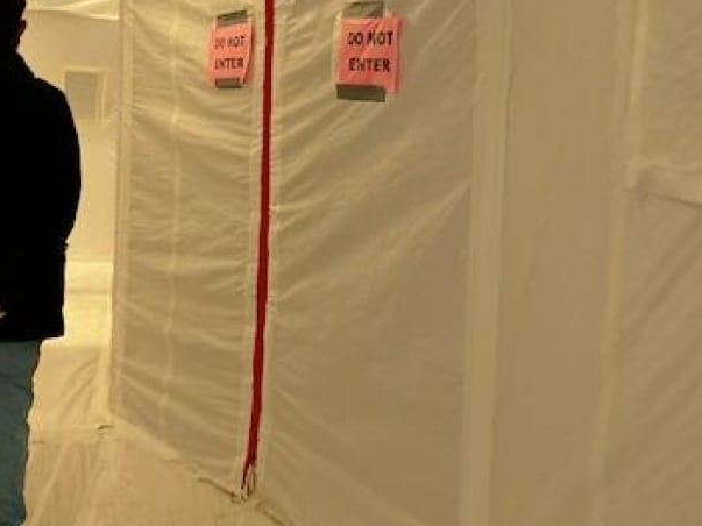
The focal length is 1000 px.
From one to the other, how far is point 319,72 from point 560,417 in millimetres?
1077

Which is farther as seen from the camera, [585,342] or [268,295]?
[268,295]

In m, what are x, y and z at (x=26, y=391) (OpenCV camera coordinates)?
(-0.70, 0.28, 2.14)

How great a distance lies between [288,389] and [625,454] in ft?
4.00

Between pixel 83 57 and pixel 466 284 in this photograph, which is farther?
pixel 83 57

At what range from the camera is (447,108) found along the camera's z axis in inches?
74.2

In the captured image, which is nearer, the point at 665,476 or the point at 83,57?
the point at 665,476

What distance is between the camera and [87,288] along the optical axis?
597 cm

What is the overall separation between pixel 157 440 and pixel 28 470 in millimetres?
402

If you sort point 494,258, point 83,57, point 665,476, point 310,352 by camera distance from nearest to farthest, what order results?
point 665,476
point 494,258
point 310,352
point 83,57

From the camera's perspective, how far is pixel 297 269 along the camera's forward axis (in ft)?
8.05

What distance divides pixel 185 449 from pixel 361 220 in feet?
3.73

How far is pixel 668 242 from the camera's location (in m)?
1.33

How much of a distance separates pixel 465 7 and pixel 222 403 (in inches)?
56.2

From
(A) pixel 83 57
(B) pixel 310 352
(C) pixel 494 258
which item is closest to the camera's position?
(C) pixel 494 258

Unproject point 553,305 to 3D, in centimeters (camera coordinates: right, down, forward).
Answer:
(33, 7, 162)

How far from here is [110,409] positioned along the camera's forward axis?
3389mm

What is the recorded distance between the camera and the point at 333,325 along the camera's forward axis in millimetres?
2299

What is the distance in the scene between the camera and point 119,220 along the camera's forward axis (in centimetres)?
331

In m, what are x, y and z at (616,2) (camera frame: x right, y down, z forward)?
(0.38, -0.37, 1.44)

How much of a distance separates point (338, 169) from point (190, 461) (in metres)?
1.13

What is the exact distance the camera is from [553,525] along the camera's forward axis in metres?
1.62

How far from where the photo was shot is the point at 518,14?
5.56 ft
